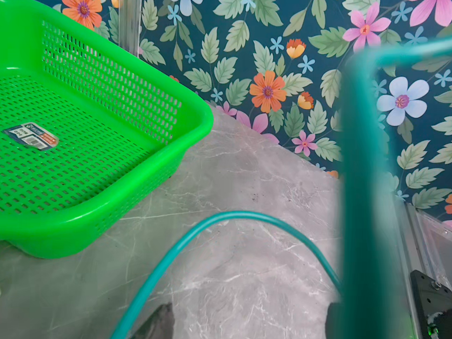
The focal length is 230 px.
Tell me the sideways offset of the small label relative to the end effector.
Answer:
left by 294 mm
In the gripper frame, how far must I translate up or down so I'm aligned with the small label?
Answer:
up by 2 mm
Forward distance along the tool axis, fingertips to the small label?
Answer:
approx. 237 mm
